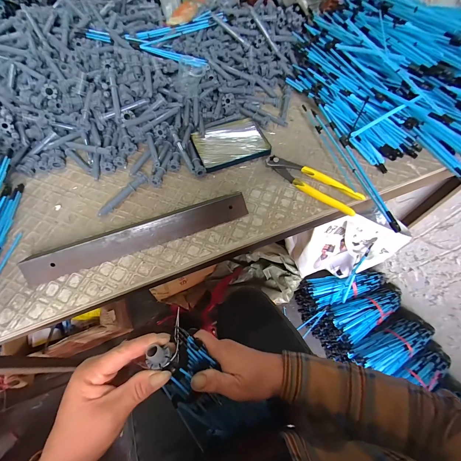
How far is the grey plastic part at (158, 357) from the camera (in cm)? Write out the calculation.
Edges: (145, 357), (171, 357)
Real span parallel to the image plane ≈ 2.5 cm
Span in pixels = 171 - 145 = 26 px
Focal length ≈ 250 px
Depth = focal length * real span / span in pixels = 250 * 2.5 / 26 = 24.0 cm
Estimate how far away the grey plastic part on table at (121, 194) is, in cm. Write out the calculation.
Edges: (97, 215), (144, 175)
Real span parallel to the image plane ≈ 9.9 cm
Span in pixels = sqrt((144 - 97)^2 + (215 - 175)^2) = 62 px
Depth = focal length * real span / span in pixels = 250 * 9.9 / 62 = 39.9 cm
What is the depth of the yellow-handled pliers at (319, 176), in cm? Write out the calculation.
Edges: (266, 163), (356, 212)
Real span parallel to the image plane ≈ 16.9 cm
Span in pixels = sqrt((356 - 266)^2 + (212 - 163)^2) = 102 px
Depth = focal length * real span / span in pixels = 250 * 16.9 / 102 = 41.4 cm
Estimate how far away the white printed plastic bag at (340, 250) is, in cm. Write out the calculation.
Edges: (297, 268), (406, 227)
Real span parallel to the image plane ≈ 37.9 cm
Span in pixels = sqrt((406 - 297)^2 + (268 - 227)^2) = 116 px
Depth = focal length * real span / span in pixels = 250 * 37.9 / 116 = 81.7 cm
